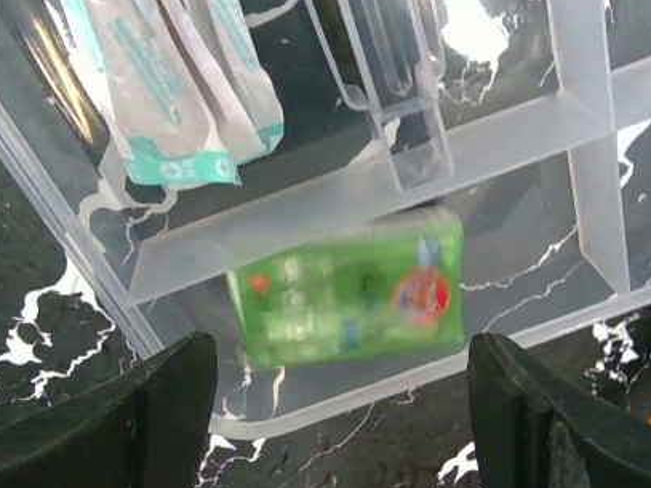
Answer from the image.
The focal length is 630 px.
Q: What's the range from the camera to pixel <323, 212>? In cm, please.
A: 15.3 cm
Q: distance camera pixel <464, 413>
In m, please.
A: 0.213 m
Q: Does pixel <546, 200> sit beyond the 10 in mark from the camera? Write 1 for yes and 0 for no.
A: 0
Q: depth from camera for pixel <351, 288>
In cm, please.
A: 15.3 cm
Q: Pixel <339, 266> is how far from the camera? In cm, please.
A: 15.0 cm
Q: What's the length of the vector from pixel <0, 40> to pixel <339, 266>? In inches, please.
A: 3.4 in
